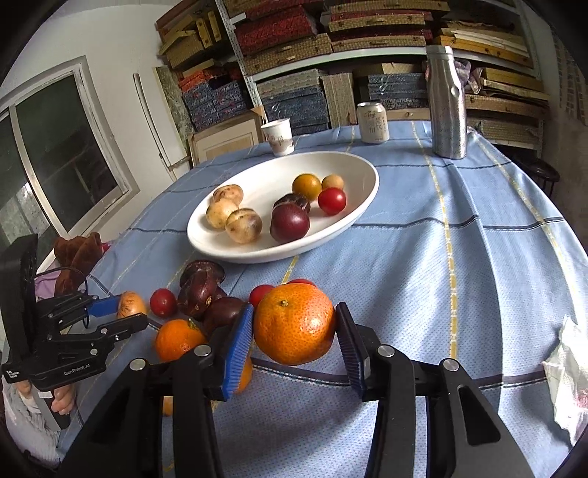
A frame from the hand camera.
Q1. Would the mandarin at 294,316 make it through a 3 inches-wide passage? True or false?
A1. true

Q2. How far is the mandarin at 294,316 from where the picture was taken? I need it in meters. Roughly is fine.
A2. 0.10 meters

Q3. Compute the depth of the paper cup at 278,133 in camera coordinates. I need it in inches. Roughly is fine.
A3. 19 inches

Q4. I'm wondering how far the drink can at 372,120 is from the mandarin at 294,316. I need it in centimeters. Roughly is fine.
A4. 44 centimeters

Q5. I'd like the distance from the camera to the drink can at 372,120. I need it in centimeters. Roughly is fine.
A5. 39 centimeters

